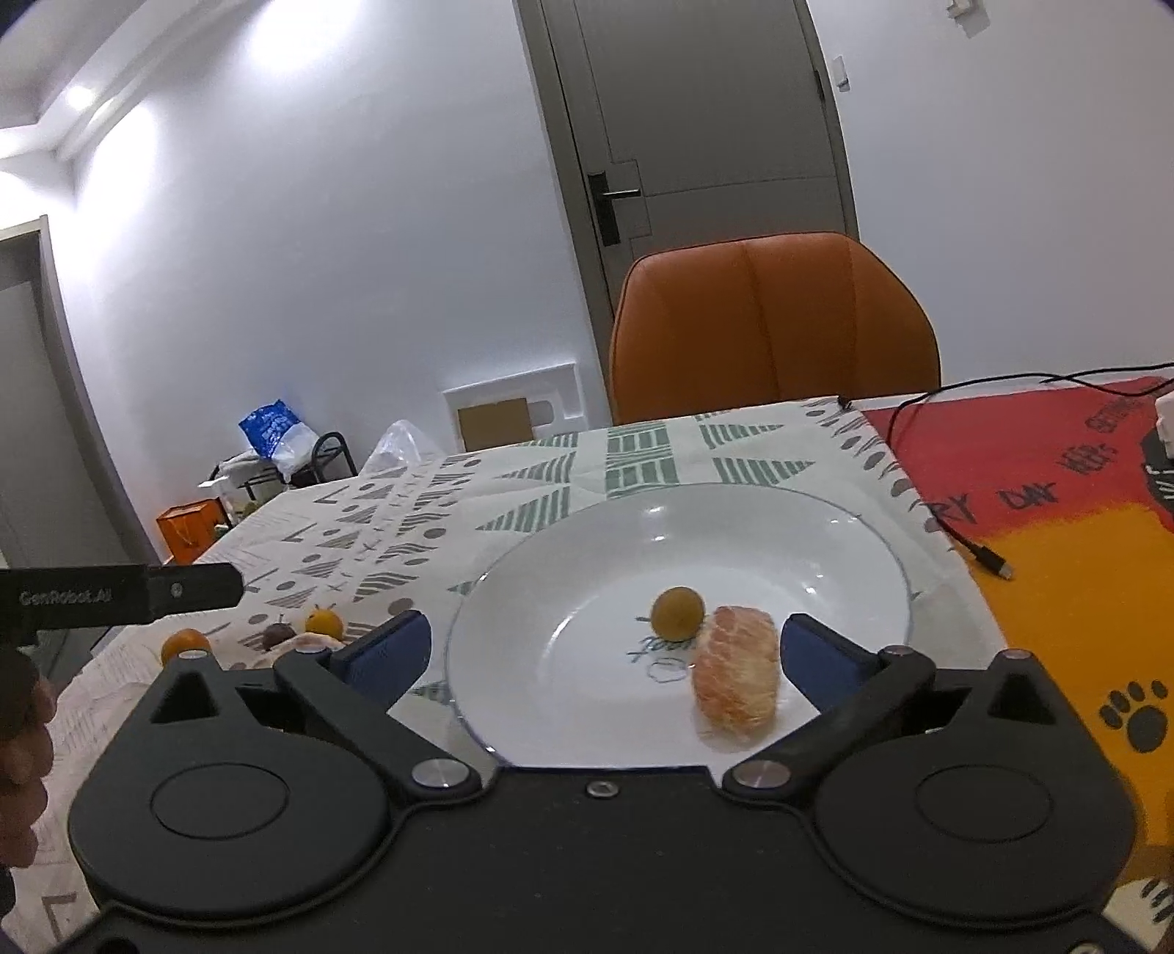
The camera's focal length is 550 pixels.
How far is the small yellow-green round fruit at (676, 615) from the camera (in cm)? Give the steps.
Physical size: about 2.9 cm
Edge pixels: (664, 642), (690, 588)
Size in pixels = sqrt((690 - 664)^2 + (642 - 588)^2) = 60 px
Depth = focal length * physical size / size in pixels = 550 * 2.9 / 60 = 26.6 cm
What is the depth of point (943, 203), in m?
0.940
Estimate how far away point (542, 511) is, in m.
0.419
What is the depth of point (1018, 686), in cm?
6.7
